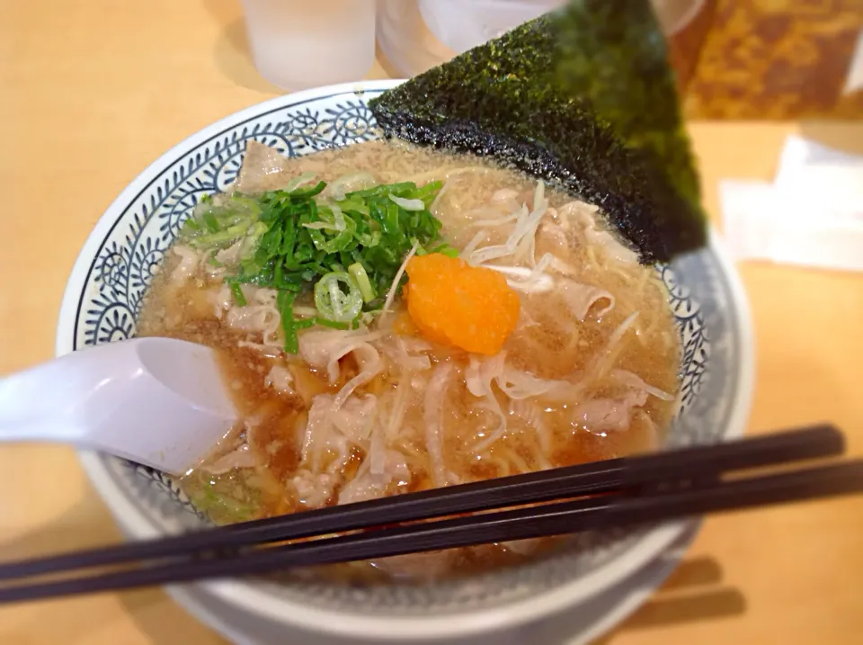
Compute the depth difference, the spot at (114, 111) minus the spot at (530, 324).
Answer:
8.8 centimeters
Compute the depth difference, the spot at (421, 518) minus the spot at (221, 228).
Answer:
-10.4 centimeters
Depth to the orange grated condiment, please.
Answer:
28.8 centimeters
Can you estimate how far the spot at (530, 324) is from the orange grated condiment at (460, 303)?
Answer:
3.7 centimeters
